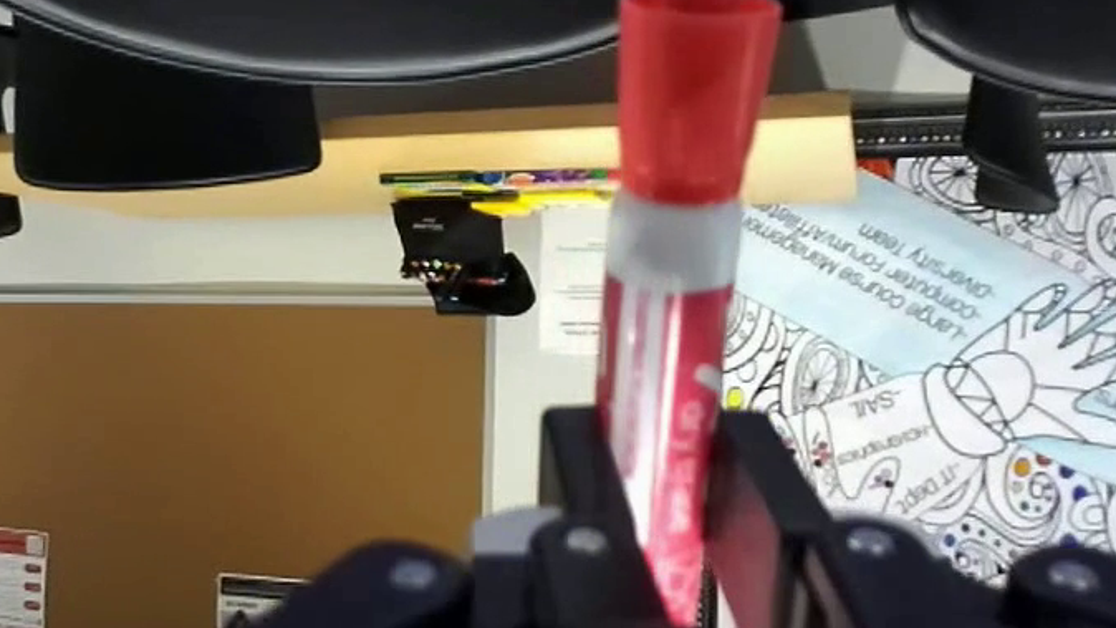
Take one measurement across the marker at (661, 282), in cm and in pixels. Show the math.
Real span ≈ 1.6 cm
Edges: (604, 274), (732, 292)
Span in the image = √((732 - 604)² + (292 - 274)²) = 129 px
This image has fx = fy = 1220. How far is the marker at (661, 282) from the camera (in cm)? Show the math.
Depth = focal length × real span / span in the image = 1220 × 1.6 / 129 = 15.1 cm
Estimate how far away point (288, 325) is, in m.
2.539
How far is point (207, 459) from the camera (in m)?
2.591
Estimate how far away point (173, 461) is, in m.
2.620
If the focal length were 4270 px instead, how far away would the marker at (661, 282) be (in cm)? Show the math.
Depth = focal length × real span / span in the image = 4270 × 1.6 / 129 = 53.0 cm
